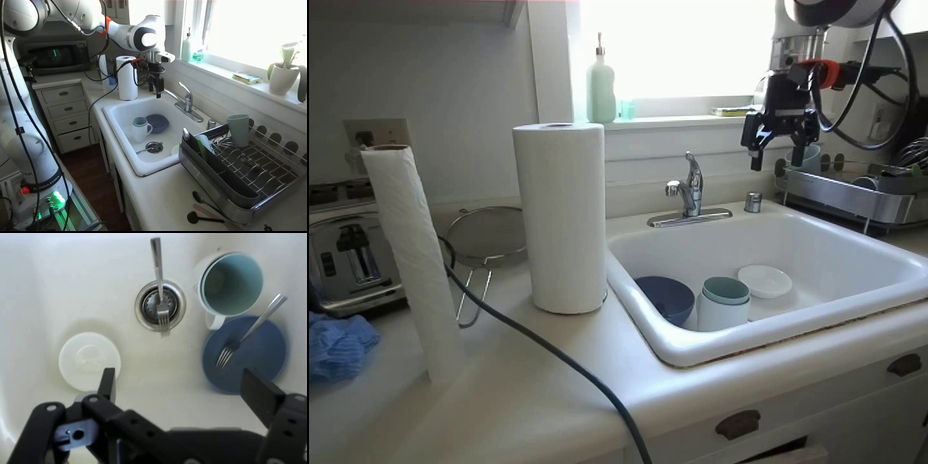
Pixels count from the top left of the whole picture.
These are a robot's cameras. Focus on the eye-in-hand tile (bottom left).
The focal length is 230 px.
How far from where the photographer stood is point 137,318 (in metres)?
0.530

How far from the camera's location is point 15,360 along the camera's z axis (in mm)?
471

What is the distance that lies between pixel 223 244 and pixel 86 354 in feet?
1.204

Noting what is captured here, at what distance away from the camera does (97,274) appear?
0.486 m

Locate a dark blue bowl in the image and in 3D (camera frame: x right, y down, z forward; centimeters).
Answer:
[243,356], at (20.9, 1.8, 56.8)

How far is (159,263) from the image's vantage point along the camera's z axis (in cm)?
48.8

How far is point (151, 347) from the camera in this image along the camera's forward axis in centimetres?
55.5

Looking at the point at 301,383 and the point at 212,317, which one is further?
the point at 301,383

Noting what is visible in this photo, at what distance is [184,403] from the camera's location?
23.69 inches

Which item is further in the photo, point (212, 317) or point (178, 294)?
point (178, 294)

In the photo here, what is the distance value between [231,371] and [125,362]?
25.6cm

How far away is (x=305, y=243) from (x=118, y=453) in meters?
0.559

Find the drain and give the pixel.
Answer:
(149, 306)

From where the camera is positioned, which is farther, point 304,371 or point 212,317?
point 304,371

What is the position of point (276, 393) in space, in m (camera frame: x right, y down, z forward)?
(0.065, 0.024, 0.131)

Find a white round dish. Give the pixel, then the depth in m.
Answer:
[90, 361], 0.526 m

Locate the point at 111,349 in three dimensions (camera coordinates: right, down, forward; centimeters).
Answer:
(-9.3, 0.2, 51.2)

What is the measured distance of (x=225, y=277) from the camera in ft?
1.522

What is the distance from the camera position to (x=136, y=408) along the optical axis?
0.593 m

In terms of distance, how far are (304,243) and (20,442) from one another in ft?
1.917
